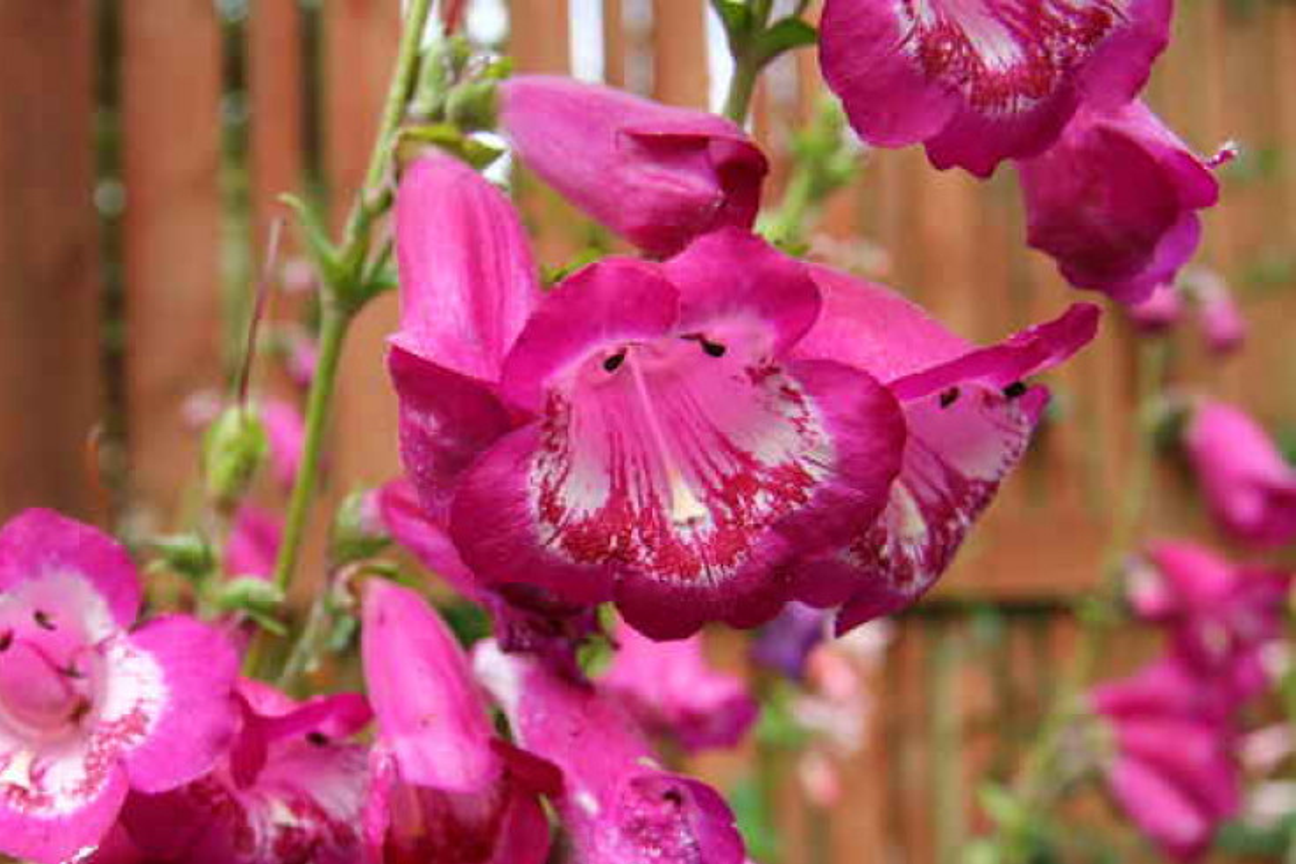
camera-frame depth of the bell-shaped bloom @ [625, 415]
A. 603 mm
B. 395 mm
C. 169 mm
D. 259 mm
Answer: D. 259 mm
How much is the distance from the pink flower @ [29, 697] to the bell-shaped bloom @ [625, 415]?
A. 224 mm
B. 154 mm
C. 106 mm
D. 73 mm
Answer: D. 73 mm
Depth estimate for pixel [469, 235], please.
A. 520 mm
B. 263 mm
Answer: B. 263 mm
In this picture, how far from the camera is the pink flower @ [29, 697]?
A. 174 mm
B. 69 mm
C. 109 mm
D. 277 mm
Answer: D. 277 mm
